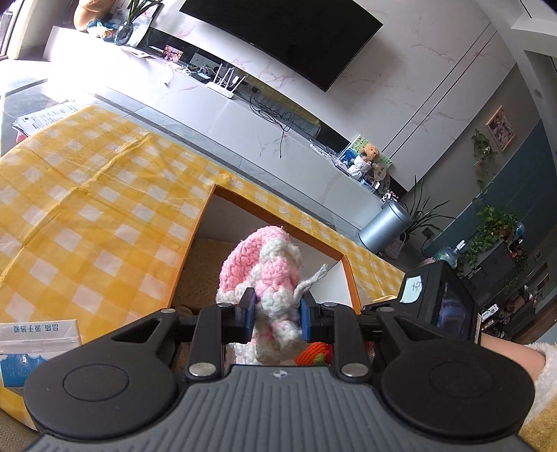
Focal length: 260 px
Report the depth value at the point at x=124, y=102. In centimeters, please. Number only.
130.9

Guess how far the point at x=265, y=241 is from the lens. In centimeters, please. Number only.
15.7

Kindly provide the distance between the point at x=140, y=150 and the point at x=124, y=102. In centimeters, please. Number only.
132.6

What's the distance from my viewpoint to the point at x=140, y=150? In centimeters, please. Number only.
43.6

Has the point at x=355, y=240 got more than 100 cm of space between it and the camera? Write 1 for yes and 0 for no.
1

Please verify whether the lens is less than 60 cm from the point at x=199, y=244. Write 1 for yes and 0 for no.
1

